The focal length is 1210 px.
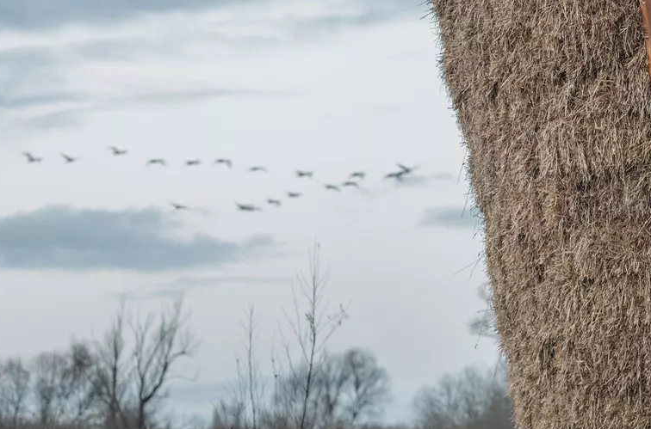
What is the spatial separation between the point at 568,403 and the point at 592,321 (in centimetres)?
58

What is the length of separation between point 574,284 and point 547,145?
882 mm

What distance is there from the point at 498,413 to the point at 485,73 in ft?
74.6

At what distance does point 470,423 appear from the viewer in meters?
29.5

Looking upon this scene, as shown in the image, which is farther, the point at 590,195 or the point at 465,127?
the point at 465,127

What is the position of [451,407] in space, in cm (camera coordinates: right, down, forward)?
(362, 554, 3467)

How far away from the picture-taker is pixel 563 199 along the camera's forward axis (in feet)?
24.4

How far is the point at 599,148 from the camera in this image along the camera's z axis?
23.6 ft

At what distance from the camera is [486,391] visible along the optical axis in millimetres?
33989

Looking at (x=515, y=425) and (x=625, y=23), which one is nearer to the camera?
(x=625, y=23)

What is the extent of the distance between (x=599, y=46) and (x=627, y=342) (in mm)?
1801

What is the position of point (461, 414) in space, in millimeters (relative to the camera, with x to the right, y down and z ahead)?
(3660, 5359, 32381)

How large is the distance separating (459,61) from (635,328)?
92.5 inches

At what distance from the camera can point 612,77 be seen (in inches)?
281

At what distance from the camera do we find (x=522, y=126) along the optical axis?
767 centimetres

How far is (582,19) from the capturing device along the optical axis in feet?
23.6

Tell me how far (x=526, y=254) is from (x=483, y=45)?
1416 mm

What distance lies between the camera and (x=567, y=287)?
7.43 meters

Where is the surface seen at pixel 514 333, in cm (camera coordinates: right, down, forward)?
(128, 81, 816)

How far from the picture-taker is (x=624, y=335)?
23.5 ft
